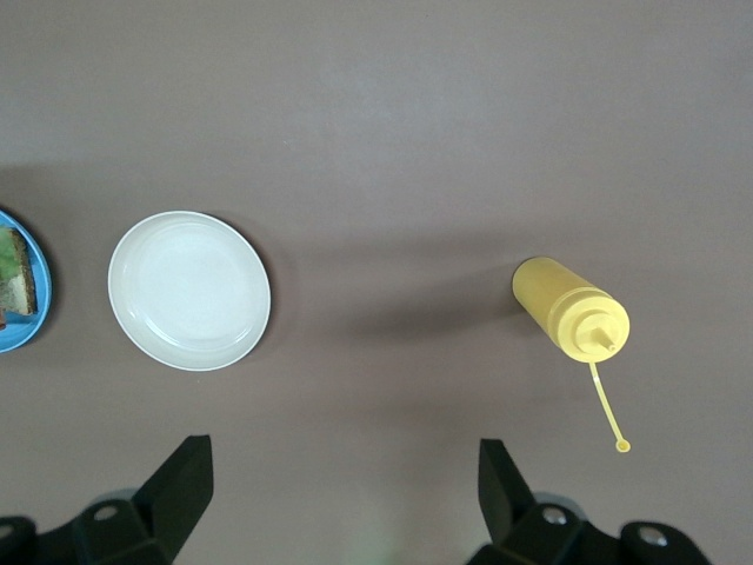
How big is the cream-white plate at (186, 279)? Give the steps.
Actual size ≈ 19.7 cm
Edges: (108, 290), (270, 290)
Size in the image = 270 − 108 = 162 px
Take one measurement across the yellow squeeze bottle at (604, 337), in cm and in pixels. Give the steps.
Actual size ≈ 5.6 cm
Edges: (573, 358), (629, 321)
Size in the image = √((629 − 573)² + (358 − 321)²) = 67 px
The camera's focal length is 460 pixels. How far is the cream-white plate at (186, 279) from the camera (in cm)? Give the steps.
Distance = focal length × actual size ÷ size in the image = 460 × 19.7 ÷ 162 = 55.9 cm
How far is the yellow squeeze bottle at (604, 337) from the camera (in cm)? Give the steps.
Distance = focal length × actual size ÷ size in the image = 460 × 5.6 ÷ 67 = 38.4 cm
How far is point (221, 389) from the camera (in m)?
0.600
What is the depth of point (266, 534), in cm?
65.5
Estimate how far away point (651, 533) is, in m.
0.096
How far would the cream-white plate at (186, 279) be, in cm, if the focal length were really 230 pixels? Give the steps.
Distance = focal length × actual size ÷ size in the image = 230 × 19.7 ÷ 162 = 28.0 cm
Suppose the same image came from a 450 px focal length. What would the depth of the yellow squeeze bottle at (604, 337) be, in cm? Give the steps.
Distance = focal length × actual size ÷ size in the image = 450 × 5.6 ÷ 67 = 37.6 cm
